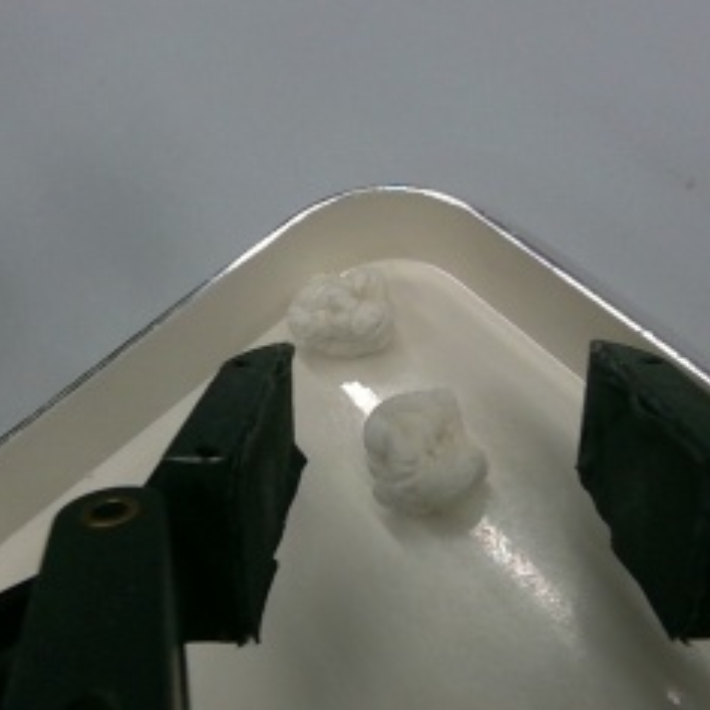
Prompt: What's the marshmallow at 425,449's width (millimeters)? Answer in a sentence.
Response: Edge to edge, the marshmallow at 425,449 spans 19 millimeters.

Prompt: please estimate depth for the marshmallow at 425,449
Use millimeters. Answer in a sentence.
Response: The marshmallow at 425,449 is at a depth of 113 millimeters.

